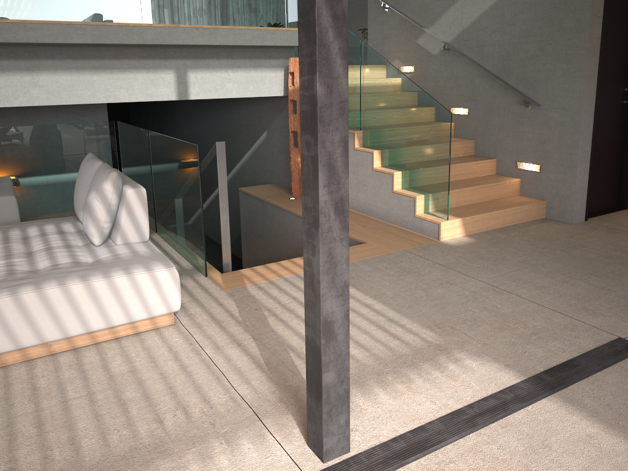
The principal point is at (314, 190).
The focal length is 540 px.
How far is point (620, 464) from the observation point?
2057mm

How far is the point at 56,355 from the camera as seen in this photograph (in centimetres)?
291

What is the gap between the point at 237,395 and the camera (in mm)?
2509

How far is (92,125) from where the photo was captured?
5.99 m

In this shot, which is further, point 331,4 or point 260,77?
point 260,77

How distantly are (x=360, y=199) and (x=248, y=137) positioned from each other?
113 inches

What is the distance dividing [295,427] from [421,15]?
5.52 meters

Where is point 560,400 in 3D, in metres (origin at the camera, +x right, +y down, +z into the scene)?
(1.12, 0.96, 2.47)

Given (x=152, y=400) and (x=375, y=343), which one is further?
(x=375, y=343)

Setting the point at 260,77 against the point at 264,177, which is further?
the point at 264,177

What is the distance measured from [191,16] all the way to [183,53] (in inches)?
15.6

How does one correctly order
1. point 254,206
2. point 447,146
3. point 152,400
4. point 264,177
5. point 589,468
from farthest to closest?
point 264,177, point 254,206, point 447,146, point 152,400, point 589,468

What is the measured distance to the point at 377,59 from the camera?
5334 mm

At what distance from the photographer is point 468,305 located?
11.3 feet

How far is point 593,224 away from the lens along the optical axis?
5.16m

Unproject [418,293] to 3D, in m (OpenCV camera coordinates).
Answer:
(0.70, 0.69, 3.63)

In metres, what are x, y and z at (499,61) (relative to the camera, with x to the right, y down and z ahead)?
(1.95, -1.36, 5.70)

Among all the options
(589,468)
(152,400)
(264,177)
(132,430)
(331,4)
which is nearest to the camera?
(331,4)

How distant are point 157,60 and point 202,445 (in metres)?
4.47

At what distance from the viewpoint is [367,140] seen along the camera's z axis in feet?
18.5

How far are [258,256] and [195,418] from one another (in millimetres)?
4534

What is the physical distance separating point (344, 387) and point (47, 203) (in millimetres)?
4921

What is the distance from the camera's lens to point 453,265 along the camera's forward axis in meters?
4.14
